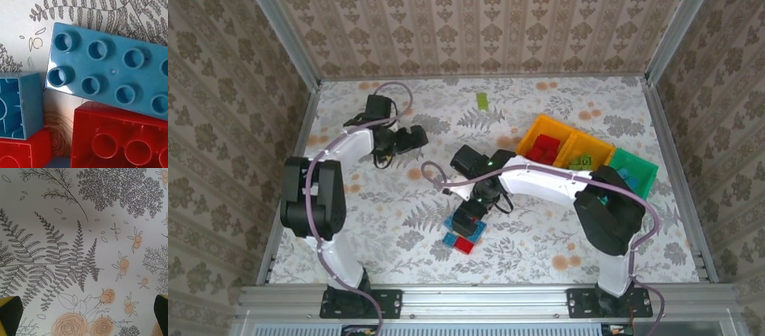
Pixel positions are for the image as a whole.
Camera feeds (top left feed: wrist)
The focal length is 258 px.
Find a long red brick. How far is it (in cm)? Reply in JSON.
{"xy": [142, 147], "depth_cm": 12.4}
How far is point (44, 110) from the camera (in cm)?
14.8
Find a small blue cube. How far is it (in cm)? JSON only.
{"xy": [2, 104], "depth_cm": 13.5}
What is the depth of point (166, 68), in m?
0.110
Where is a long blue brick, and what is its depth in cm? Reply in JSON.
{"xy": [120, 70], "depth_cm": 11.5}
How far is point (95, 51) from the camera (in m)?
0.114
